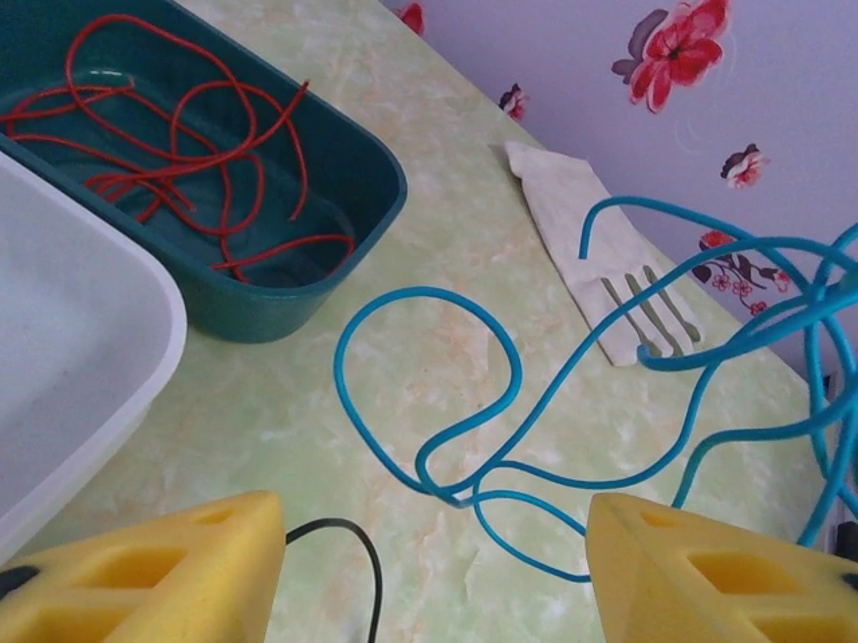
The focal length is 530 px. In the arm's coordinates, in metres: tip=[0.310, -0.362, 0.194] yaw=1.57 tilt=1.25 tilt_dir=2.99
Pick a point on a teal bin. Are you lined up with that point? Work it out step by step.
Teal bin: pixel (365, 201)
Spot straight below the gripper: (262, 638)
Error right in the picture ~ 0.007 m
Error up in the picture ~ 0.252 m
Picture right, in the arm's axes = (cos(yaw), sin(yaw)) = (cos(1.57), sin(1.57)) = (0.001, 1.000)
Picture up, in the arm's axes = (-sin(yaw), cos(yaw)) = (-1.000, 0.001)
Move = error right * picture right + error up * picture up = 0.007 * (0.001, 1.000) + 0.252 * (-1.000, 0.001) = (-0.252, 0.007) m
Goal = tip + move = (0.310, -0.362) + (-0.252, 0.007) = (0.058, -0.355) m
Length of the move = sqrt((-0.252)**2 + 0.007**2) = 0.252 m
Lined up (within 0.02 m)? 0.252 >= 0.02, so no
